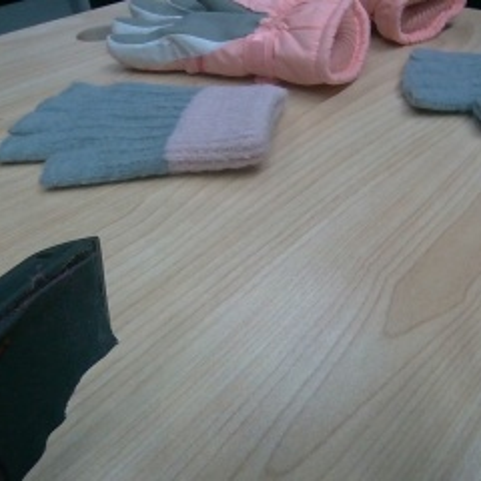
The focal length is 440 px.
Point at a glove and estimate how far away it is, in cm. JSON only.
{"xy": [291, 41], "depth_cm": 27.2}
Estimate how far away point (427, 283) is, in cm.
16.4
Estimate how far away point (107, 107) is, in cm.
26.9
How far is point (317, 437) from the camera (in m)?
0.123
